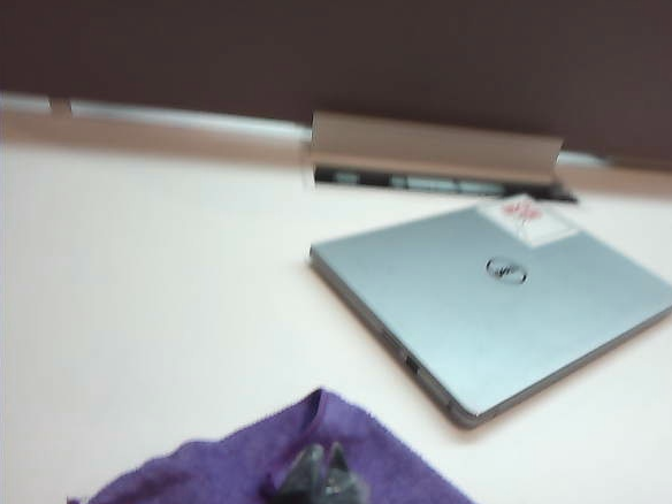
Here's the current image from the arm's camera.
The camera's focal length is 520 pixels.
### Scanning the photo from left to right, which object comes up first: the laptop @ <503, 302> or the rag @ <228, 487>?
the rag

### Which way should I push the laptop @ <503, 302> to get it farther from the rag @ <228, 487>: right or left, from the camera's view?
right

